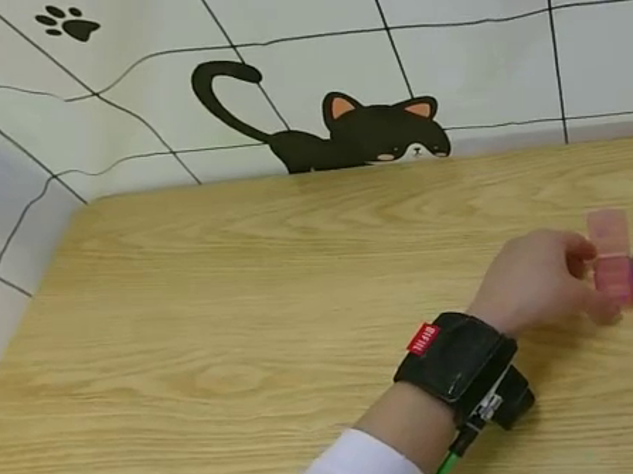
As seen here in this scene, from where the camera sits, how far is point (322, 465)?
1.135ft

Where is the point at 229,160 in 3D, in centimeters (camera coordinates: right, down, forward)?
(-7.6, -7.9, 66.8)

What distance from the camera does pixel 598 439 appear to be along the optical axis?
0.397 m

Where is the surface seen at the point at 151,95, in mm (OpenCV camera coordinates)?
(-125, -125, 587)

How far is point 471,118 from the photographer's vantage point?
1.816ft

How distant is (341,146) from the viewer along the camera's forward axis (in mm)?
621

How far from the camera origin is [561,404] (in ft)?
1.378

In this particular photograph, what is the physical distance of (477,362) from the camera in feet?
1.151

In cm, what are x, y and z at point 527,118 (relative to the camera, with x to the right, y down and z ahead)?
(17.2, -11.0, 53.7)

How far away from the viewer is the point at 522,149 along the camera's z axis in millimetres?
582

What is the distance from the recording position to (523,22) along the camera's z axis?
18.25 inches

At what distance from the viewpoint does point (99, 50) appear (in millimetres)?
530
